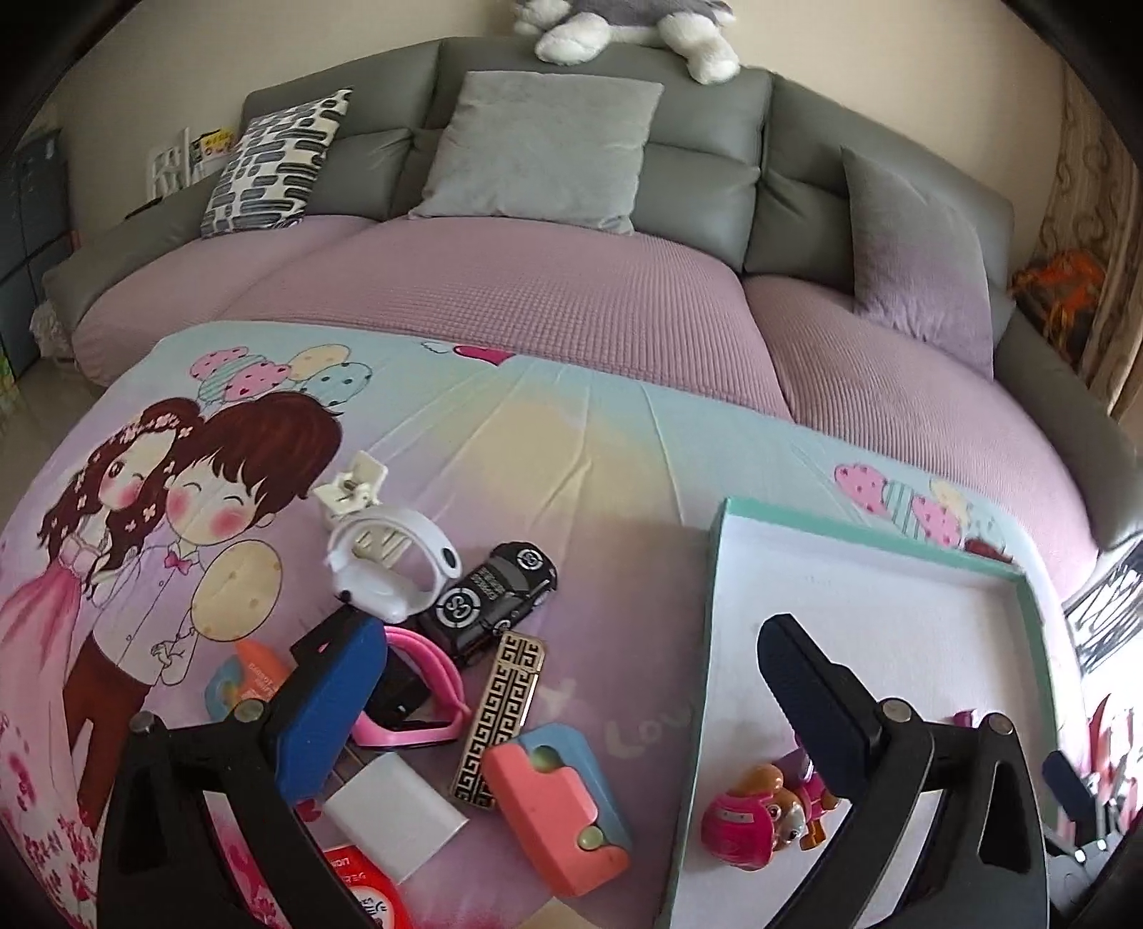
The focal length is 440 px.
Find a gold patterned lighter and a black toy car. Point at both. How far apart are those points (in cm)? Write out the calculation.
Gold patterned lighter: at (497, 715), depth ≈ 16.2 cm
Black toy car: at (493, 594), depth ≈ 18.4 cm
Offset across the image ≈ 4.8 cm
Depth offset = 18.4 - 16.2 = 2.2 cm
Straight-line distance = sqrt(offset across the image^2 + depth offset^2) = sqrt(4.8^2 + 2.2^2) = 5.3 cm
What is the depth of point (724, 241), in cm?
73.6
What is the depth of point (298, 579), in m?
0.20
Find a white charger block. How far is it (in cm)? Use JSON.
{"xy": [393, 815], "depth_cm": 11.6}
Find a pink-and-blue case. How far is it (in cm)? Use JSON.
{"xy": [561, 808], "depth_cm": 12.8}
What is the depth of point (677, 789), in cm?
15.4
